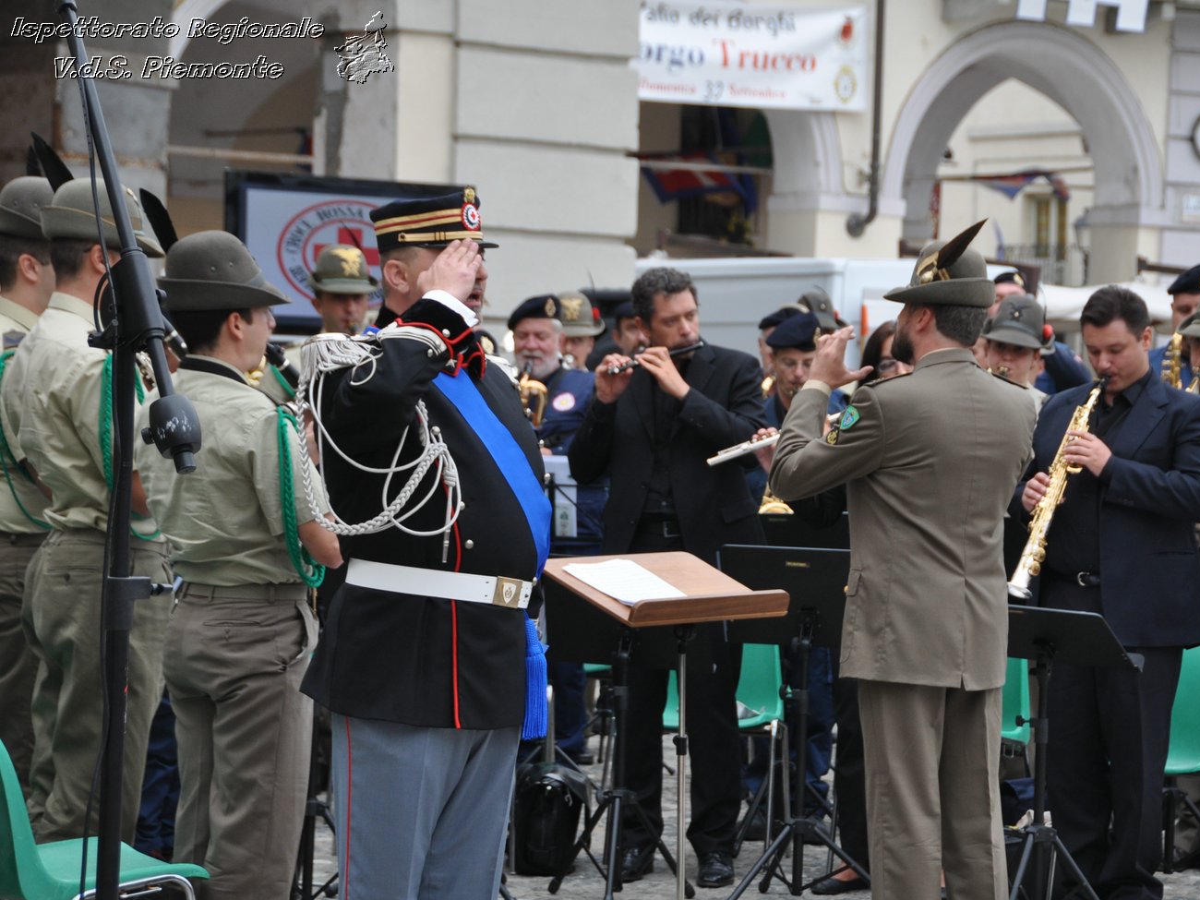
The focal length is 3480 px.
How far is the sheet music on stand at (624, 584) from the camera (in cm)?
987.5
